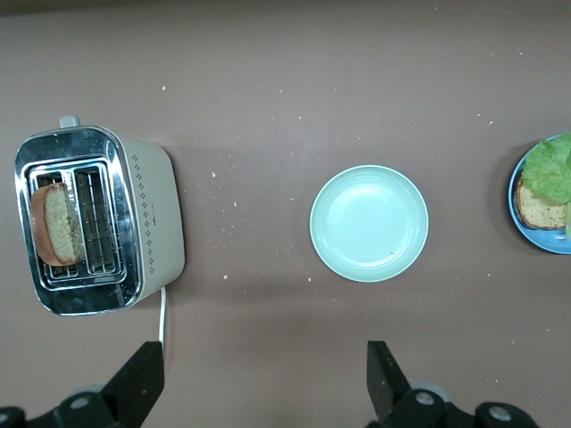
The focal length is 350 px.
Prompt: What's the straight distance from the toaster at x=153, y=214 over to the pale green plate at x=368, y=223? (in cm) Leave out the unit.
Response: 34.8

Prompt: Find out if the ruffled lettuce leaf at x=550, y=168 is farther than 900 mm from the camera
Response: Nope.

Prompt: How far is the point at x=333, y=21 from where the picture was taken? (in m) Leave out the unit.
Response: 0.586

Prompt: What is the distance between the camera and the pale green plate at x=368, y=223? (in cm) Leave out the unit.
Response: 59.8

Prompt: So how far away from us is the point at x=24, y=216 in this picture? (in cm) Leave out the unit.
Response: 44.7

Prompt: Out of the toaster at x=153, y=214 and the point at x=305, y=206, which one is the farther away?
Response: point at x=305, y=206

